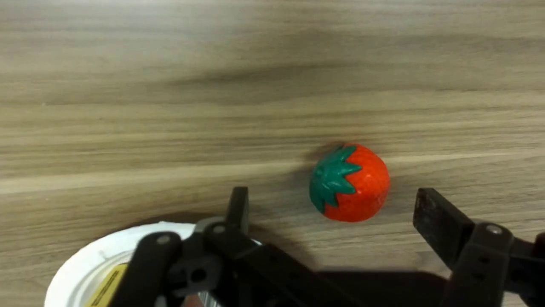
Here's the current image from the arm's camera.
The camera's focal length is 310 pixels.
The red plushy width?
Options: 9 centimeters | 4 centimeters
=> 4 centimeters
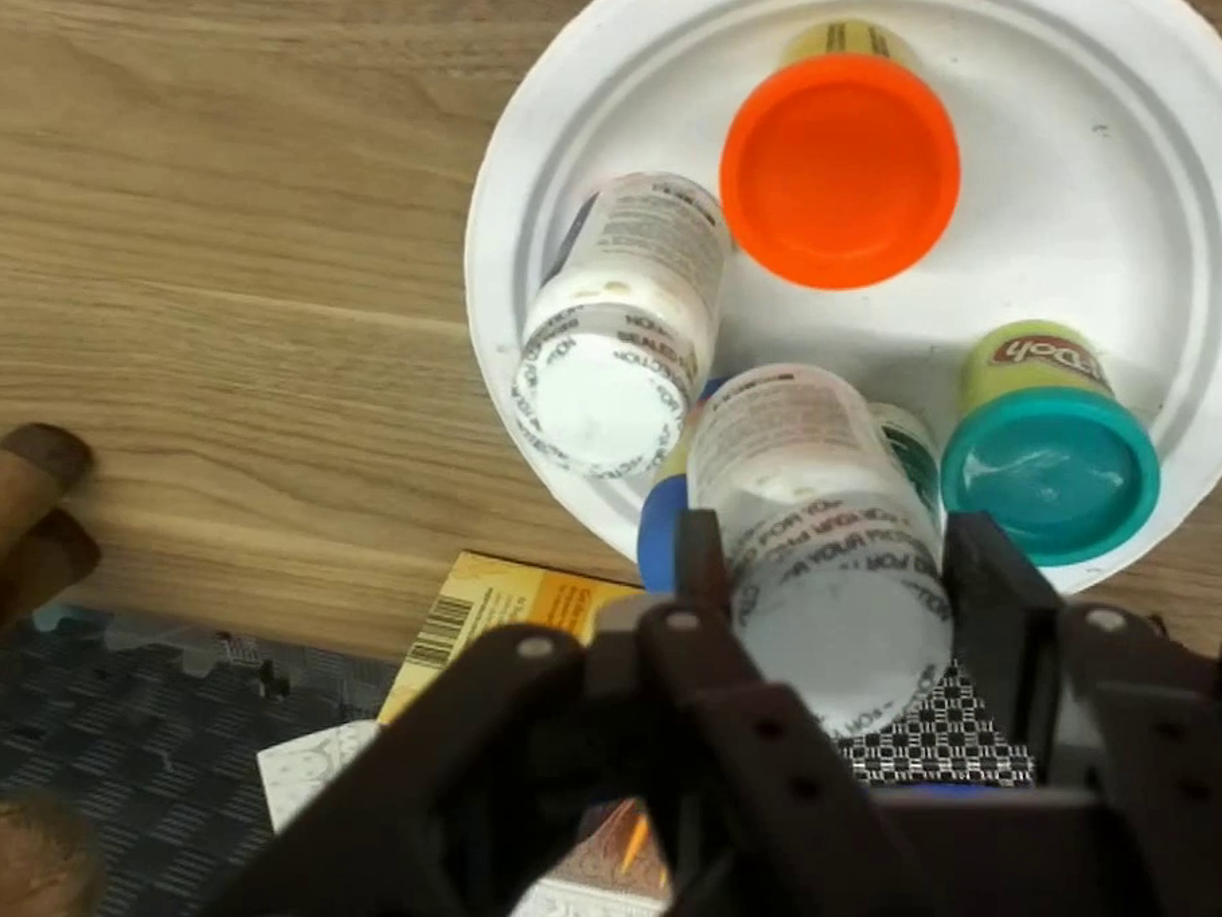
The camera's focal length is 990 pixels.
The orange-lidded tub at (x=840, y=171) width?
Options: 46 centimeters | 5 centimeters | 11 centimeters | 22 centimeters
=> 5 centimeters
